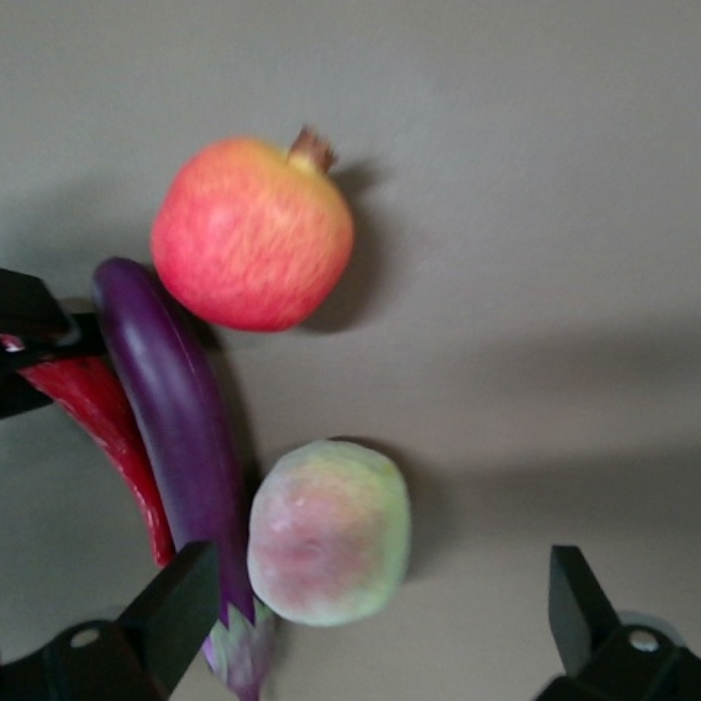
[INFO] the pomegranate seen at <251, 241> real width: 3.1 inches
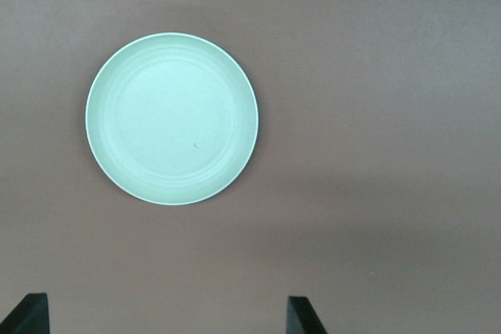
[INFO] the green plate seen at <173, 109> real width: 9.0 inches
